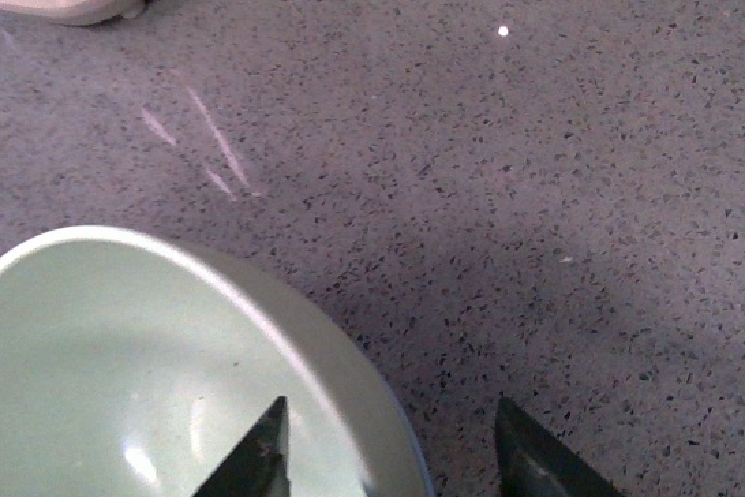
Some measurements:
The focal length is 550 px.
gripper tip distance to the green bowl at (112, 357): 9.8 cm
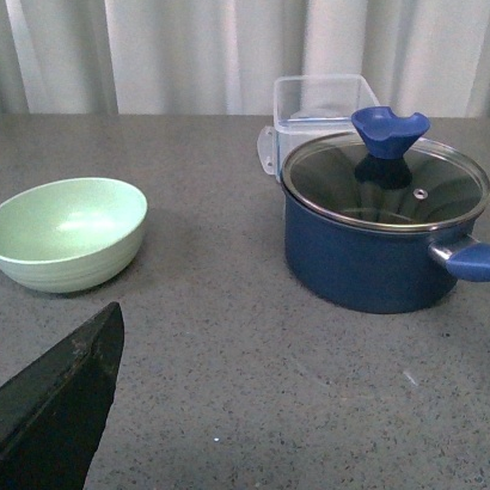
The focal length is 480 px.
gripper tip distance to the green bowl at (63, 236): 41.3 cm
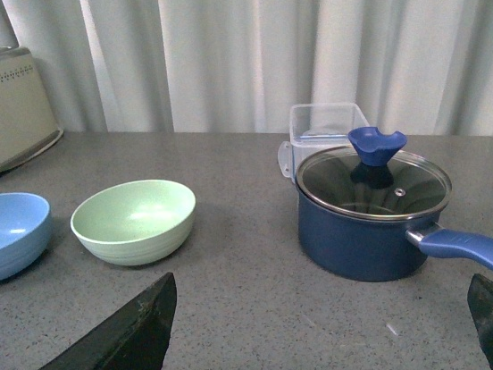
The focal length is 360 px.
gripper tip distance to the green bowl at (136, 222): 41.4 cm
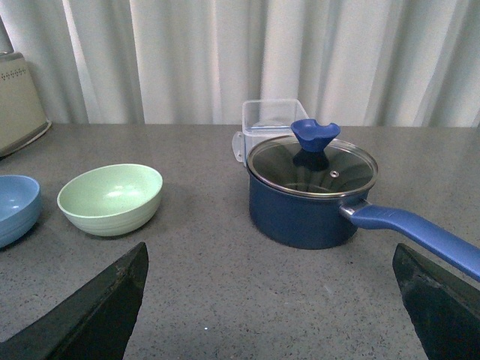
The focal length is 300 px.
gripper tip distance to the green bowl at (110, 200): 41.3 cm
